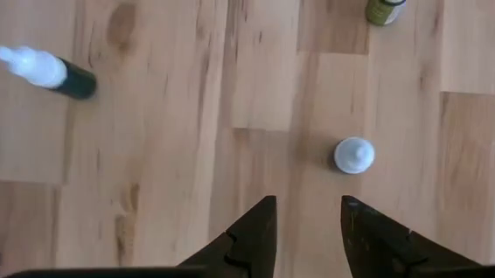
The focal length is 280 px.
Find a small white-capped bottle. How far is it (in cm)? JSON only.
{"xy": [354, 151], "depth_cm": 13.0}
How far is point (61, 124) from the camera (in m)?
0.173
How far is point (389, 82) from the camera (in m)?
0.170
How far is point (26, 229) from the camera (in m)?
0.169
